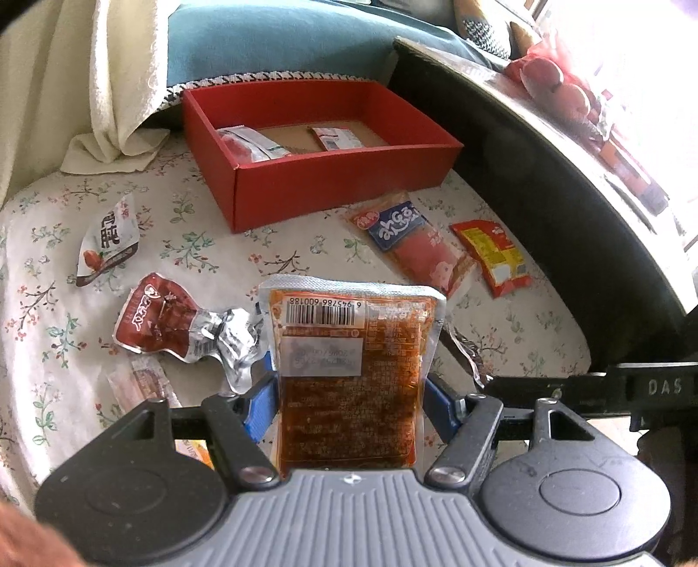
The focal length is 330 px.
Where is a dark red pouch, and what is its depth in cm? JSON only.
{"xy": [161, 322], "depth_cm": 18.6}
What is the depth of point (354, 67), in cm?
37.9
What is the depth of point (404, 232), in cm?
29.5
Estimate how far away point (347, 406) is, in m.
0.14
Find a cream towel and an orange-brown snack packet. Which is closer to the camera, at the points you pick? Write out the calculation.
Cream towel: at (117, 87), depth ≈ 20.0 cm
Orange-brown snack packet: at (353, 362), depth ≈ 13.7 cm
Compare the depths: 13.7 < 20.0
Closer: orange-brown snack packet
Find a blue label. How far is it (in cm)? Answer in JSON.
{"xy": [395, 224], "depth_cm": 29.8}
